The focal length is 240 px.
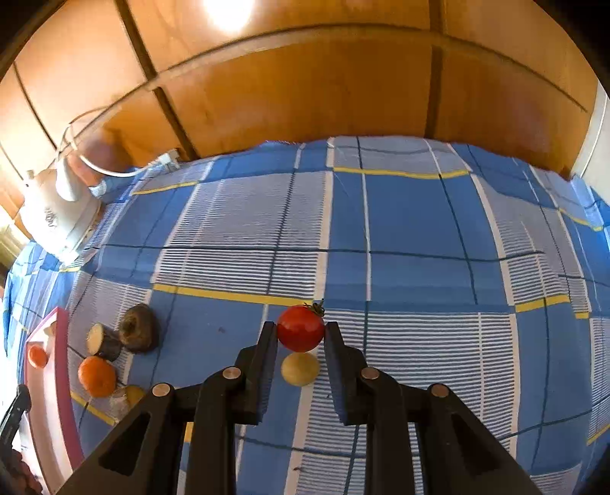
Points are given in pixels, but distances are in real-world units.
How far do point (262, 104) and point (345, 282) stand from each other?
10.39 inches

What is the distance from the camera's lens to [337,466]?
111 mm

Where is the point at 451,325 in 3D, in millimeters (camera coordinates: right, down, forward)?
(114, 45, 146)

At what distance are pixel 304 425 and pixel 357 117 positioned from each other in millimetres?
349

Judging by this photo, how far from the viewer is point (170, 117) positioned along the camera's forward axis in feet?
0.908

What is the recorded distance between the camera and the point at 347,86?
0.229 meters

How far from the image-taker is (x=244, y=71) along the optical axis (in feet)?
0.720

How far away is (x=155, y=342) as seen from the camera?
174 mm

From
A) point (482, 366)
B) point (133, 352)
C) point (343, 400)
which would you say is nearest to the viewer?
point (343, 400)

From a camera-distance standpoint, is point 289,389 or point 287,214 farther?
point 287,214

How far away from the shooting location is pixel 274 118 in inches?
11.18

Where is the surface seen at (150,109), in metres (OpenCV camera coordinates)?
(-0.239, -0.251, 0.255)

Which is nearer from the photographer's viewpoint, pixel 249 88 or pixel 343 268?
pixel 343 268

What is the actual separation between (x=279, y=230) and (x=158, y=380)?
179 mm

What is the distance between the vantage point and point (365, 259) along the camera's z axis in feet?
0.610

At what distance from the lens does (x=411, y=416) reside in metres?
0.063

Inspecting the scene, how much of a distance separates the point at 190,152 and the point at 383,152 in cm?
31.0

